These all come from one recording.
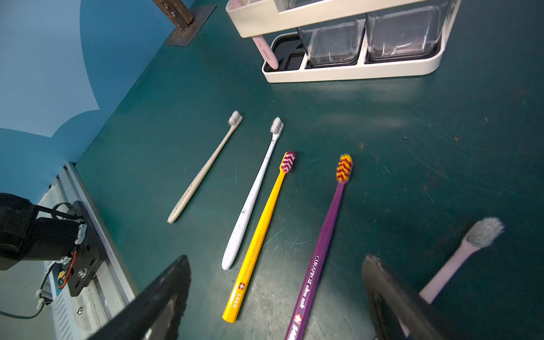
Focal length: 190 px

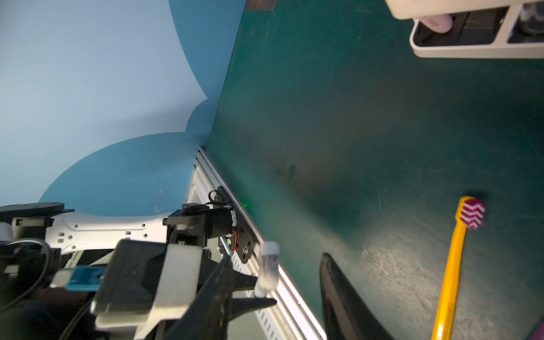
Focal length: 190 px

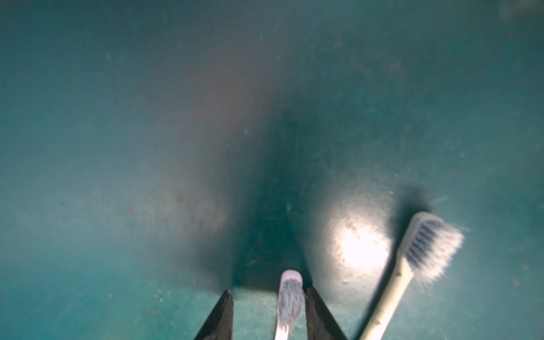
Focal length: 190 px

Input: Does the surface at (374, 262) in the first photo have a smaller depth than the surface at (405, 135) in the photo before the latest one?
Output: yes
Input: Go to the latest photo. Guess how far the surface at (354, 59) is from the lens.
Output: roughly 6.3 centimetres
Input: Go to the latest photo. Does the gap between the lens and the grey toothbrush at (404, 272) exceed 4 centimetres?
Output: yes
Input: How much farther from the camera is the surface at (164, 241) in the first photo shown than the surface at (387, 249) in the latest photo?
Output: 19.5 centimetres
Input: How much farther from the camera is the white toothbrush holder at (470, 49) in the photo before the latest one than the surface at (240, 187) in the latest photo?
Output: 9.9 centimetres
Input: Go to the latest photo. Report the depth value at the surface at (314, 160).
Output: roughly 7.4 centimetres
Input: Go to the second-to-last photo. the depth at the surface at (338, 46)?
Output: roughly 29.9 centimetres
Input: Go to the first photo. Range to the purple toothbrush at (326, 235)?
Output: roughly 18.6 centimetres
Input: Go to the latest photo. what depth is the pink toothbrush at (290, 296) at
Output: roughly 8.6 centimetres
